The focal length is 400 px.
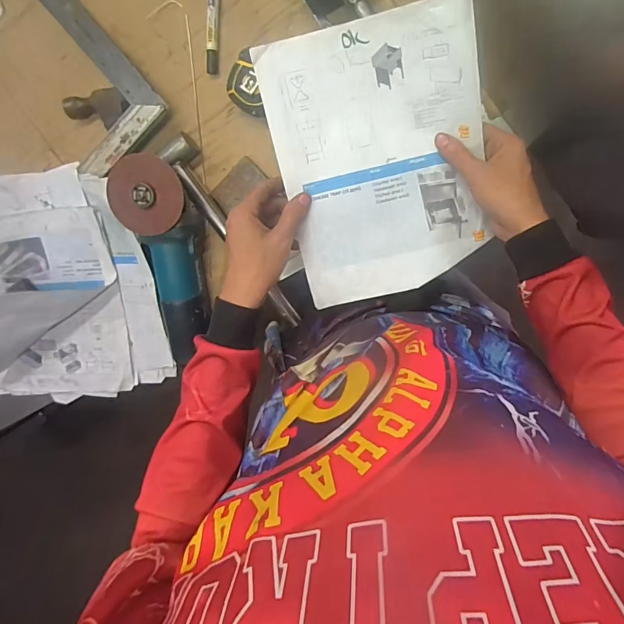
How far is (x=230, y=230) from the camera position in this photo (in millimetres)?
387

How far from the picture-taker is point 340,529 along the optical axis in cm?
19.1

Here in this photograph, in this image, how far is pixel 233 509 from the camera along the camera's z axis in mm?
231

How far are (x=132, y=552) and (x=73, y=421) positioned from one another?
5.493ft

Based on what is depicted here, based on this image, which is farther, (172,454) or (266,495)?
(172,454)

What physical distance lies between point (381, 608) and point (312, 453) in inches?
3.51

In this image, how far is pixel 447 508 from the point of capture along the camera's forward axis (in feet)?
0.610

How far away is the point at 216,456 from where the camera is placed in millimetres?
386

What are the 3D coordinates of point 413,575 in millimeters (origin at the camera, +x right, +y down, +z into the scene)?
(41, 101, 167)

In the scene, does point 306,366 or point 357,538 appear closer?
point 357,538

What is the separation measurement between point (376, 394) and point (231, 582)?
12.5 cm

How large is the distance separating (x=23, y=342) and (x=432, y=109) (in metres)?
0.657

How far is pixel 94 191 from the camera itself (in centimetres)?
53.0

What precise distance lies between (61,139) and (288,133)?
0.374 meters

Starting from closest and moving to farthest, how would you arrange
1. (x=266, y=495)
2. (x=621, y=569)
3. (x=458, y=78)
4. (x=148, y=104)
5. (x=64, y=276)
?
(x=621, y=569) → (x=266, y=495) → (x=458, y=78) → (x=148, y=104) → (x=64, y=276)

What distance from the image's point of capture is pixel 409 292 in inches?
17.04

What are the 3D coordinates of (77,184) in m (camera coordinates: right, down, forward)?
(-0.316, -0.178, 0.543)

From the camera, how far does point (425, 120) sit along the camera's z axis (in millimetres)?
388

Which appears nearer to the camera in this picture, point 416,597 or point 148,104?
point 416,597

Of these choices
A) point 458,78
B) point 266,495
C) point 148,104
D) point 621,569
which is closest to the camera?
point 621,569

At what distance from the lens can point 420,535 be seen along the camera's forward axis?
0.179 m

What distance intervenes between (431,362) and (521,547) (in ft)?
0.452

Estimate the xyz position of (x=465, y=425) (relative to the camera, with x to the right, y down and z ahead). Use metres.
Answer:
(0.088, 0.062, 0.230)
